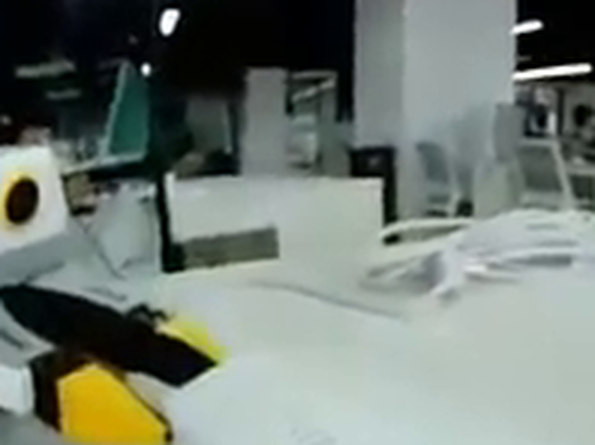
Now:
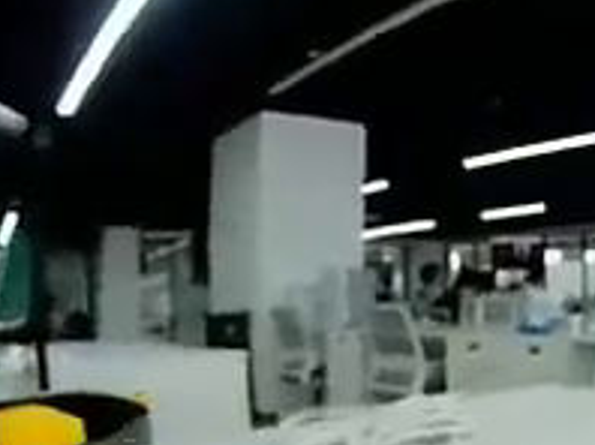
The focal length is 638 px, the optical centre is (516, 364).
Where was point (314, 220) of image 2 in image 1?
[462, 60]
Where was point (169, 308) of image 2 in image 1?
[316, 144]
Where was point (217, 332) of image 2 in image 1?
[361, 164]
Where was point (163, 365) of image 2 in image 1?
[291, 196]
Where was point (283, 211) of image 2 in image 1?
[429, 49]
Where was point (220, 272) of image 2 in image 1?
[365, 109]
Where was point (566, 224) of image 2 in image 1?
out of view
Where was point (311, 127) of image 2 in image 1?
out of view
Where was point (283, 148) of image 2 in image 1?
out of view
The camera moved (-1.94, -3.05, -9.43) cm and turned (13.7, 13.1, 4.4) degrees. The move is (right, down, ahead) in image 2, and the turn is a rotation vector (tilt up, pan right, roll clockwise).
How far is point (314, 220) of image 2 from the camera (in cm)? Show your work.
Match in image 1: (462, 60)
Lens distortion: too large to triangulate
Depth by eye ≈ 485.4 cm
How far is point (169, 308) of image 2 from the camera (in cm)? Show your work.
Match in image 1: (316, 144)
Lens distortion: too large to triangulate
Depth by eye ≈ 520.4 cm
